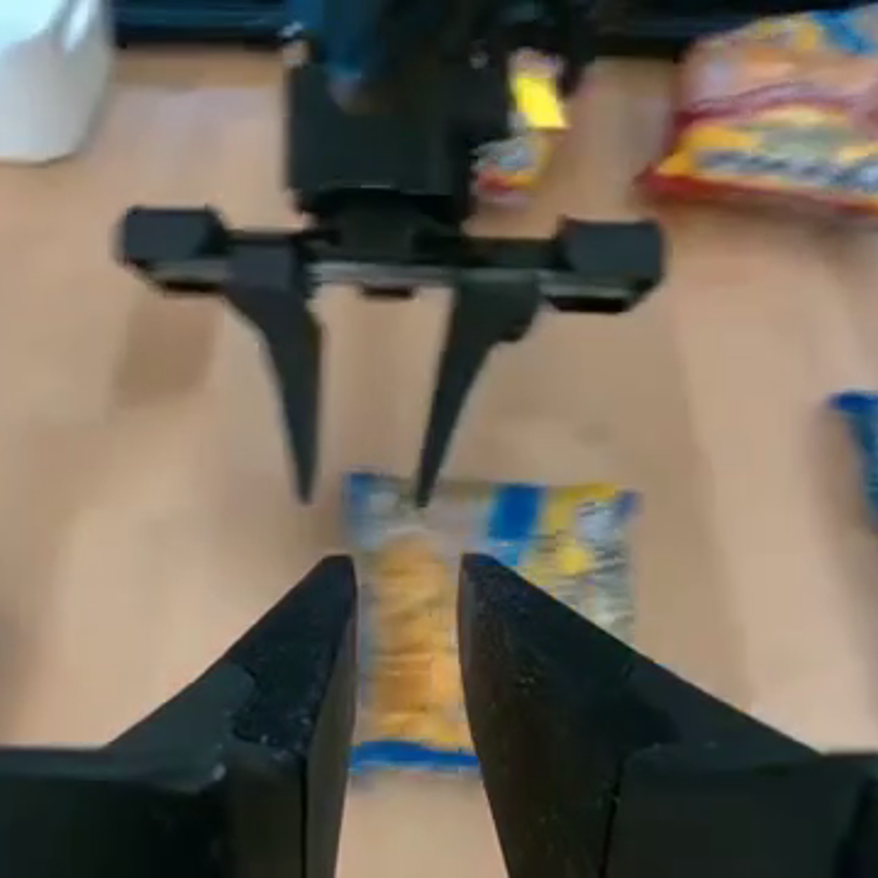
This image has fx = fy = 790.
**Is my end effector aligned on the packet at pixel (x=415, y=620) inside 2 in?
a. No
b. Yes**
a. No

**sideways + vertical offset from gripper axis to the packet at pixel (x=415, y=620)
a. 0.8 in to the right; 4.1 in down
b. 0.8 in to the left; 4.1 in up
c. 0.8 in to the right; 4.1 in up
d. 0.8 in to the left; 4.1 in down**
a. 0.8 in to the right; 4.1 in down

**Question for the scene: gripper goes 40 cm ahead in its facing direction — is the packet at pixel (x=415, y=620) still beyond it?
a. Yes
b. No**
b. No

